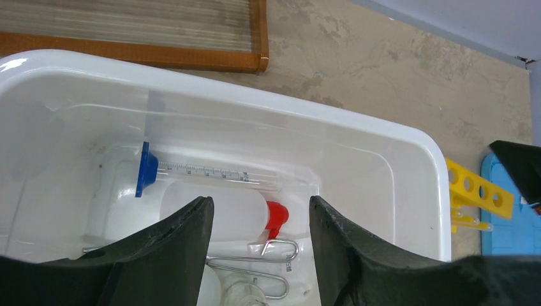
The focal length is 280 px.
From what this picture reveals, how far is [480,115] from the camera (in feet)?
1.786

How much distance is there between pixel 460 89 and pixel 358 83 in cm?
24.4

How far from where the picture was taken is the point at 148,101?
0.179 meters

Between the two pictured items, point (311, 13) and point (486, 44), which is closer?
point (311, 13)

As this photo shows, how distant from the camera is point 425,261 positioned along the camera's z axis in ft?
0.210

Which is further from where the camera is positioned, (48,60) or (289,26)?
(289,26)

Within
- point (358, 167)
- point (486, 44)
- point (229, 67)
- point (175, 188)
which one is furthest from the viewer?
point (486, 44)

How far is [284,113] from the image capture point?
0.189 metres

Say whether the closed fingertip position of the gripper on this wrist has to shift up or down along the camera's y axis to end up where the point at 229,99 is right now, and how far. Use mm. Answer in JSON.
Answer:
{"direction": "up", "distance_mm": 60}

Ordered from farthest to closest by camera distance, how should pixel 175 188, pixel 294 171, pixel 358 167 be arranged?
pixel 294 171
pixel 358 167
pixel 175 188

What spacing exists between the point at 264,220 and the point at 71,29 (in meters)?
0.300

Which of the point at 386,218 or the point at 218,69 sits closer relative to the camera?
the point at 386,218

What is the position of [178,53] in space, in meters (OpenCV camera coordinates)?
(-0.113, -0.121, 0.324)

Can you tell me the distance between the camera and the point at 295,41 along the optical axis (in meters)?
0.404

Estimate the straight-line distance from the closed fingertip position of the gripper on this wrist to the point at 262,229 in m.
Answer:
0.176

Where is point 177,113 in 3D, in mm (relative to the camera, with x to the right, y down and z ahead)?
(-70, -31, 199)

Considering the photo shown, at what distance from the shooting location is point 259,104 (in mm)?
182

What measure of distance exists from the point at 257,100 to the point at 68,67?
4.15 inches

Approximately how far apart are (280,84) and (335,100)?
0.299 feet

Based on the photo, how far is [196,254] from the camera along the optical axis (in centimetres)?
11.5

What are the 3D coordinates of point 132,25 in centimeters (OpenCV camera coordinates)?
(-16.8, -15.4, 32.2)

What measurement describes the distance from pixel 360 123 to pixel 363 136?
0.059 ft

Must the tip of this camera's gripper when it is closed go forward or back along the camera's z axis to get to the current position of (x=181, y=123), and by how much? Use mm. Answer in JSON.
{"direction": "forward", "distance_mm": 78}

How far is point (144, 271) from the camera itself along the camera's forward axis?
68 millimetres

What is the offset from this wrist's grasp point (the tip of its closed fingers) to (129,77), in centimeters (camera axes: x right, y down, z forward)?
(-7.5, -6.8, 0.6)

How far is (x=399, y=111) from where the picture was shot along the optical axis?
1.523ft

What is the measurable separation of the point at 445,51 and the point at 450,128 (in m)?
0.152
